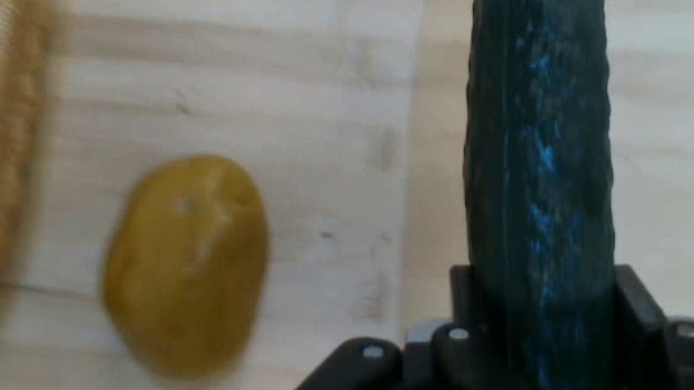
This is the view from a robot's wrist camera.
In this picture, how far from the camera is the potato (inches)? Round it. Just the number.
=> 12
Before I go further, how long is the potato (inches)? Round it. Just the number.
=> 4
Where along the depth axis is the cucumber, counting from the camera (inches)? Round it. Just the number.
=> 6
